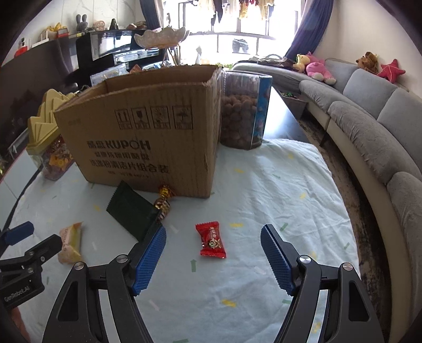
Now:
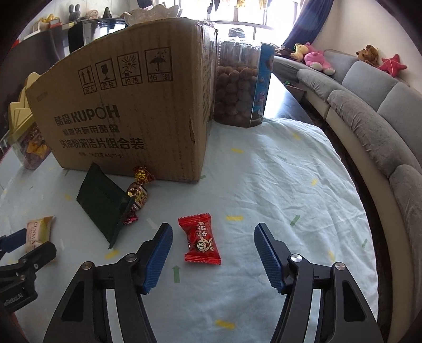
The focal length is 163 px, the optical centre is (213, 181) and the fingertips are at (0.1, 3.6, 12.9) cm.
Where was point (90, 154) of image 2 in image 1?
[119, 173]
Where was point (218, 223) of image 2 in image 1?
[224, 228]
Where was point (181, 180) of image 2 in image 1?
[196, 196]
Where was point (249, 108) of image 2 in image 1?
[250, 134]
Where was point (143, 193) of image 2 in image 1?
[167, 206]
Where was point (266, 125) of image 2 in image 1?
[264, 147]
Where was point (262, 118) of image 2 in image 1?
[262, 140]
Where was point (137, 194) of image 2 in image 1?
[162, 207]
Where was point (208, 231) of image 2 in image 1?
[217, 233]
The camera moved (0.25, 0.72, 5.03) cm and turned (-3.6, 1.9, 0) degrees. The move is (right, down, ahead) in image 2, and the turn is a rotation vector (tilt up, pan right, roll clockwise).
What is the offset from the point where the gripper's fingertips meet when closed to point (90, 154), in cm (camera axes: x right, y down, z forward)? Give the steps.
Same point in image 1: (119, 173)
Lens distortion: too large to triangulate
Depth ≈ 14.3 cm
Right of the camera ≈ -13.8 cm
Down from the camera ≈ -3.1 cm
From the fingertips = (right, down, depth) − fingertips = (-13.8, -3.1, 14.3) − (0.1, 3.6, 12.9) = (-13.9, -6.7, 1.4) cm
Would closing now pinch that exact spot? no
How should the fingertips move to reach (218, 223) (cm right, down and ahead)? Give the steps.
Same point in image 1: (224, 228)
Lens distortion: small
Without the rotation = (224, 228) rotated by (3.6, -1.9, 0) degrees = (218, 217)
Parallax in y = 217 − 223 = -6 px, too small to triangulate
Depth ≈ 14.1 cm
Right of the camera = (x − centre x) × depth ÷ focal length = (218 − 213) × 14.1 ÷ 163 = 0.4 cm
Down from the camera = (y − centre y) × depth ÷ focal length = (223 − 181) × 14.1 ÷ 163 = 3.6 cm
From the fingertips = (right, down, depth) − fingertips = (0.4, 3.6, 14.1) − (0.1, 3.6, 12.9) = (0.3, 0.0, 1.2) cm
Would closing now pinch that exact spot? maybe
